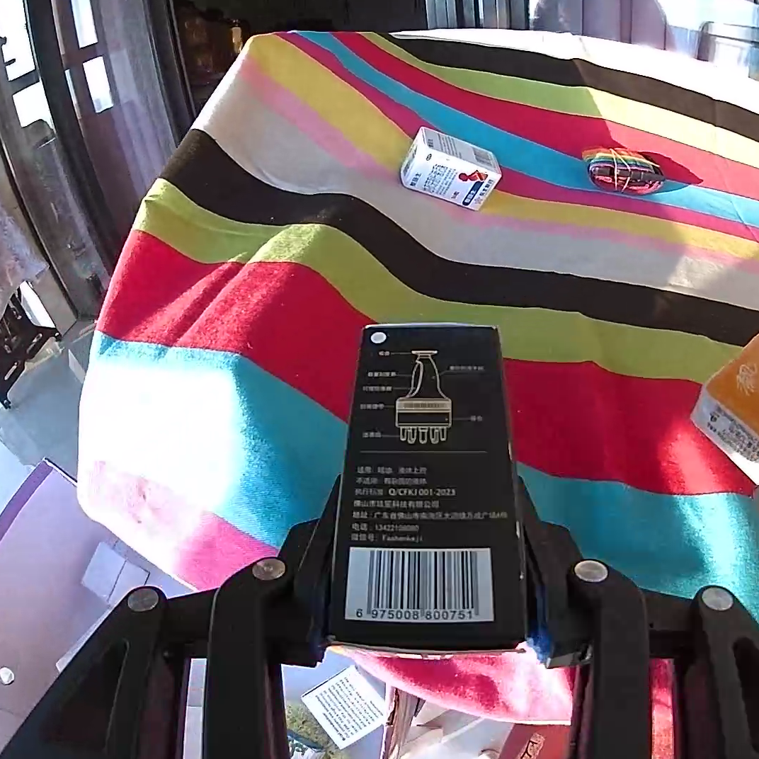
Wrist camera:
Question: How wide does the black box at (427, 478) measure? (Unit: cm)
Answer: Something like 3.8 cm.

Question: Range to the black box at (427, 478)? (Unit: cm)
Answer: It's roughly 9.1 cm from the lens.

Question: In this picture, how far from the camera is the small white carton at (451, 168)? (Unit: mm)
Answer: Approximately 308 mm.

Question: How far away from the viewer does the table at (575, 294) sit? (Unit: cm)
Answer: Depth: 25.8 cm.

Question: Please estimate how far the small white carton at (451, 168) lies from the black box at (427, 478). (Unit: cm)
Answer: Approximately 28.2 cm.

